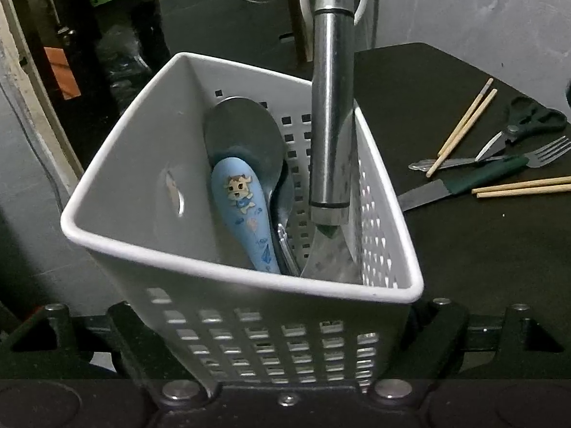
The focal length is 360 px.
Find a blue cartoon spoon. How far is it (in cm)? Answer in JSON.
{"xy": [236, 190], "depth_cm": 16.9}
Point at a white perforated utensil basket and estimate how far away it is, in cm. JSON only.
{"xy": [139, 208], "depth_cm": 11.1}
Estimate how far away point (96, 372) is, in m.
0.062
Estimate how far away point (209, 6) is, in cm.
100.4
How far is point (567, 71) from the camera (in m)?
0.336
